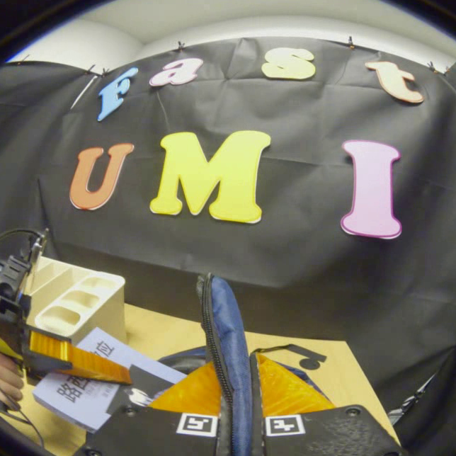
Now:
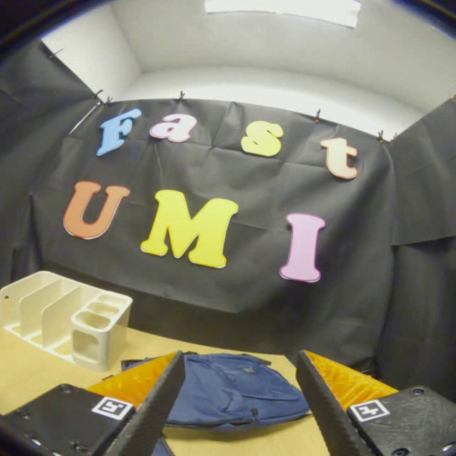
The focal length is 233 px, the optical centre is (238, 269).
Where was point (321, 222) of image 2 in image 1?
[394, 152]
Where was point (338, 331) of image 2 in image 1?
[420, 310]
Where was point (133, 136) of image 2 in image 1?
[132, 92]
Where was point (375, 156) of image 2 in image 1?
[436, 84]
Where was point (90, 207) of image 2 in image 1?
[94, 173]
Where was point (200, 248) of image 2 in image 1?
[224, 198]
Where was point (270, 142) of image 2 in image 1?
[300, 65]
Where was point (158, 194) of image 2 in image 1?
[165, 140]
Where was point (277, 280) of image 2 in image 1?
[337, 236]
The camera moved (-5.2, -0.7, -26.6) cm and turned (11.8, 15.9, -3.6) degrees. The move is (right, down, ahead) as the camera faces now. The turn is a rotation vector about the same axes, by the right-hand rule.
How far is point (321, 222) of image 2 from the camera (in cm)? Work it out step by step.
Match in image 1: (394, 152)
Lens distortion: too large to triangulate
Depth by eye ≈ 83.8 cm
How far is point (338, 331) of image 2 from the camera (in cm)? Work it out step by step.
Match in image 1: (420, 310)
Lens distortion: too large to triangulate
Depth by eye ≈ 84.6 cm
